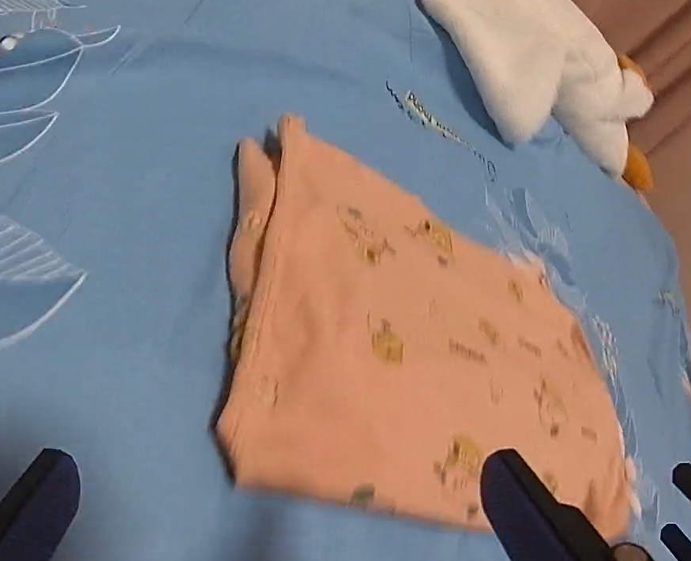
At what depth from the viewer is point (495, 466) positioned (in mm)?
102

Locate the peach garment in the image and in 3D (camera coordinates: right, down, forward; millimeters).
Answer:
(411, 338), at (37, 32, 266)

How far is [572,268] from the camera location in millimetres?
539

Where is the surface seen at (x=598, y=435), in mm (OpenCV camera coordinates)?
(215, 123, 351)

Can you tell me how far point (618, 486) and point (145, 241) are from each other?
409 millimetres

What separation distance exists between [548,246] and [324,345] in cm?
40.2

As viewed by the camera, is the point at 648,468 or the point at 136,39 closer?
the point at 136,39

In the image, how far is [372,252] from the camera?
28.5cm

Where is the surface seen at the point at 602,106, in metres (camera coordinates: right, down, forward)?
(0.409, -0.276, 0.654)

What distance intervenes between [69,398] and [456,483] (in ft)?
0.64

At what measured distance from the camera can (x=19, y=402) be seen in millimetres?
136

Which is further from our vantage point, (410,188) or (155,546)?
(410,188)

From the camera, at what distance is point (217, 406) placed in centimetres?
18.6

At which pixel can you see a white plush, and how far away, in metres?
(513, 37), 0.553 metres

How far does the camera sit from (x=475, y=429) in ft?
0.86

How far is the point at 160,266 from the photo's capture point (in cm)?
20.7

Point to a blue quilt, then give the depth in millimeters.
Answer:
(144, 133), 242 millimeters

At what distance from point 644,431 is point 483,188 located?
348mm

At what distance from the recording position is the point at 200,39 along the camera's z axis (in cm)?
29.8

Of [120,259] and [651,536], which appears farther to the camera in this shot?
[651,536]
